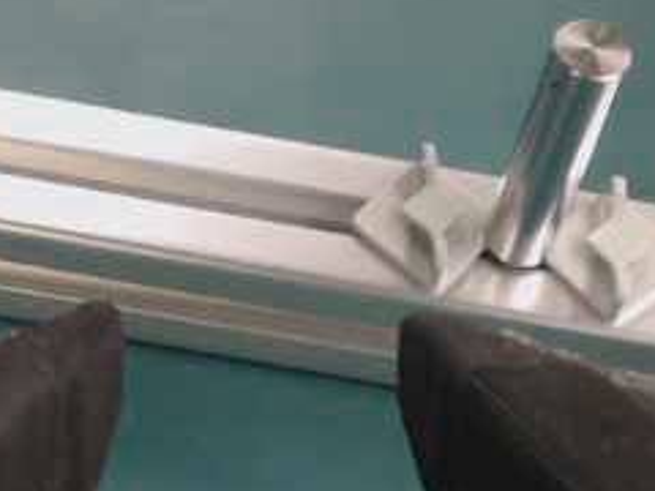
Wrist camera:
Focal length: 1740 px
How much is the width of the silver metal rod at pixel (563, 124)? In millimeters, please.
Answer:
12
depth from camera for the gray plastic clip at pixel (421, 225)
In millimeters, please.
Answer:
303
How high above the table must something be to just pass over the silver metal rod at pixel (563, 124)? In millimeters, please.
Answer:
81
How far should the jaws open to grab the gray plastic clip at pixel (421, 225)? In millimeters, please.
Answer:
20
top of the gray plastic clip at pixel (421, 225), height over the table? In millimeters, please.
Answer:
32
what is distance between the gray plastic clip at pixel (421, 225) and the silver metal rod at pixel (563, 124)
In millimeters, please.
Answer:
39
